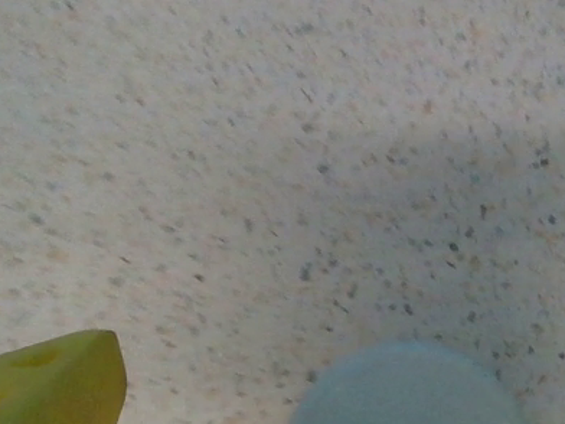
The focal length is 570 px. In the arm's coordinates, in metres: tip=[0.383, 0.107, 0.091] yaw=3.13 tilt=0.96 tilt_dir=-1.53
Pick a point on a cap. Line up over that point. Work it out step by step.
Cap: at (408, 420)
Going straight down, the gripper lands at: (349, 359)
Offset right in the image ≈ 0.009 m
Offset up in the image ≈ -0.009 m
Image right, in the arm's axes = (cos(yaw), sin(yaw)) = (cos(3.13), sin(3.13)) = (-1.000, 0.012)
Image up, in the arm's axes = (-sin(yaw), cos(yaw)) = (-0.012, -1.000)
Move = offset right * image right + offset up * image up = 0.009 * (-1.000, 0.012) + (-0.009) * (-0.012, -1.000) = (-0.009, 0.009) m
Goal = tip + move = (0.383, 0.107) + (-0.009, 0.009) = (0.374, 0.116) m
Distance to move = sqrt((-0.009)^2 + 0.009^2) = 0.013 m
Already lined up (within 0.02 m)? 0.013 < 0.02, so yes
